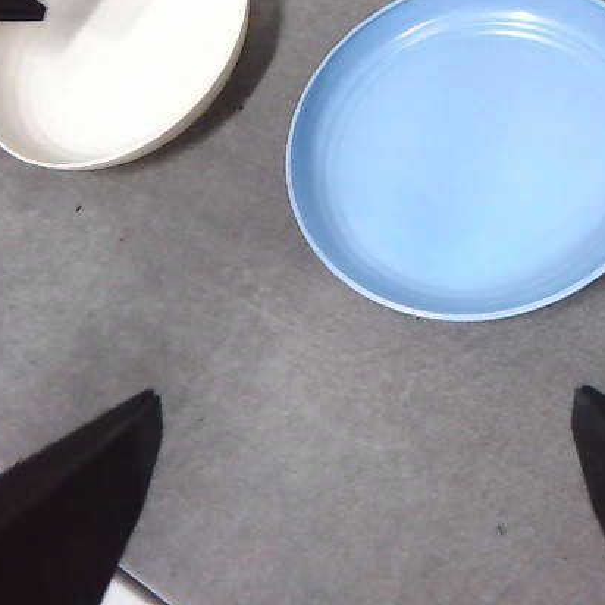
- in-plane offset from the gripper's centerline to the white plate located at (122, 40): left by 6.6 inches, then up by 1.6 inches
- forward gap from fingertips along the gripper's axis to the white plate located at (122, 40): 14.8 inches
- the blue plate located at (488, 143) left/right from fingers: right by 2.6 inches
- fingertip plane to the blue plate located at (488, 143): 10.0 inches
